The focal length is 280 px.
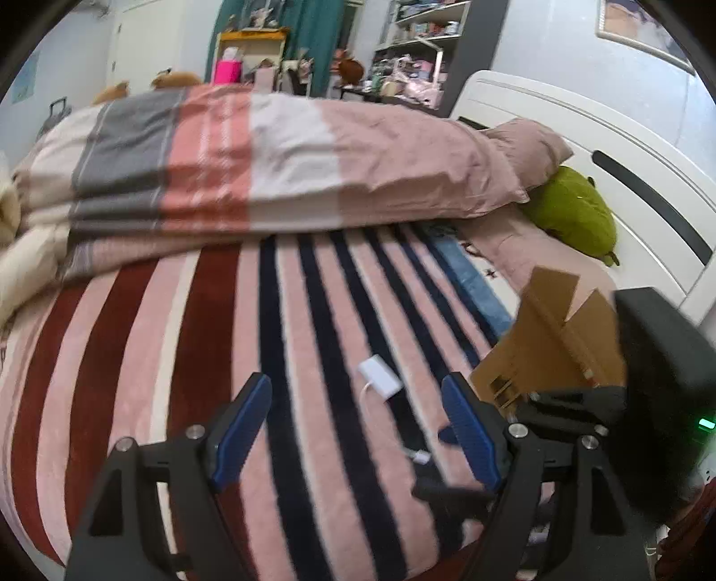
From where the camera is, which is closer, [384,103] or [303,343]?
[303,343]

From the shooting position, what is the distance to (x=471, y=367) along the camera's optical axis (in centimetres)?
36.4

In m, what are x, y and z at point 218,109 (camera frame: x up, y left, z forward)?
(0.398, 0.285, 0.408)

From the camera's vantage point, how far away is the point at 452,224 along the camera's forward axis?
0.67 metres

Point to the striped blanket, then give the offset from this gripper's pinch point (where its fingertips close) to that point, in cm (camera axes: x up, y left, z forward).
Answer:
(188, 340), offset (-1.3, 21.1, 16.5)

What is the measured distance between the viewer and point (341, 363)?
0.33 m

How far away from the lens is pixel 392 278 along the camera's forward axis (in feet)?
1.56

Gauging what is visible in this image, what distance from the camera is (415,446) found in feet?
0.88

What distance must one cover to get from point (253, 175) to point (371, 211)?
23.4 cm

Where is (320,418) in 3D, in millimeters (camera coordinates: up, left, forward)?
(-124, 39, 271)

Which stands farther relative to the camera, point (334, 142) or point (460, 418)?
point (334, 142)

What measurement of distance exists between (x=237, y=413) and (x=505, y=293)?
560mm

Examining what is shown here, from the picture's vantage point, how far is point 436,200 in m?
0.54

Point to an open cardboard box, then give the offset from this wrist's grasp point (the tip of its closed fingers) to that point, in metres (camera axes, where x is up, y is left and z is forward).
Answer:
(551,344), offset (-0.003, -0.173, 0.068)

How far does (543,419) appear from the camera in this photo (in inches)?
4.78

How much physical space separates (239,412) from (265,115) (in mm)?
564

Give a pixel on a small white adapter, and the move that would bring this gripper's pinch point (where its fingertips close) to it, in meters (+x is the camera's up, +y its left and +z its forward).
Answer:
(379, 376), offset (-0.053, -0.027, 0.187)

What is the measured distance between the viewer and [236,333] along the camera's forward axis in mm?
324

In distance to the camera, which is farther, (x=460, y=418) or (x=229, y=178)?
(x=229, y=178)

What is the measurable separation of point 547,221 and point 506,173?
24.2 centimetres
